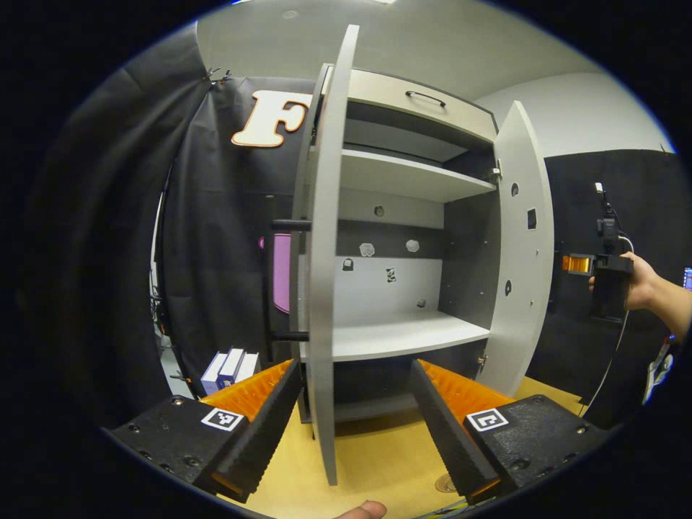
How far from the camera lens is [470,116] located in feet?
1.467

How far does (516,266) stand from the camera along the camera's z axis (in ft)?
1.416

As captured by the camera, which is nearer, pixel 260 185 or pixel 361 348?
pixel 361 348

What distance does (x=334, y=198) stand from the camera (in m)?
0.146

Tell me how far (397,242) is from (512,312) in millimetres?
415

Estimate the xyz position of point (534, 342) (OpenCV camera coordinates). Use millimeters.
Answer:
(406, 204, 342)

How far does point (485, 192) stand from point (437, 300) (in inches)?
17.32

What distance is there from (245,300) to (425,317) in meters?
0.570

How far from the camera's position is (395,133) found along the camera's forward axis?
0.554 m

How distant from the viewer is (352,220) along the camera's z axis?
679mm

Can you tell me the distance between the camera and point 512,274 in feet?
1.446

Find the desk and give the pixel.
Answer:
(373, 461)

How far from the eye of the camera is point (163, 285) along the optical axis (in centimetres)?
55.4

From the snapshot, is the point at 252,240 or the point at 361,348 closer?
the point at 361,348

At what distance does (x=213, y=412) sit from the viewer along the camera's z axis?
0.204 feet

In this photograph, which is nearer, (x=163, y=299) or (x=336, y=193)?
(x=336, y=193)

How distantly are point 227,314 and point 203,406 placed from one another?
0.683 m

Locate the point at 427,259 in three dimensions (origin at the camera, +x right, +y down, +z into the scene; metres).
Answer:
(0.269, -0.002, 0.733)
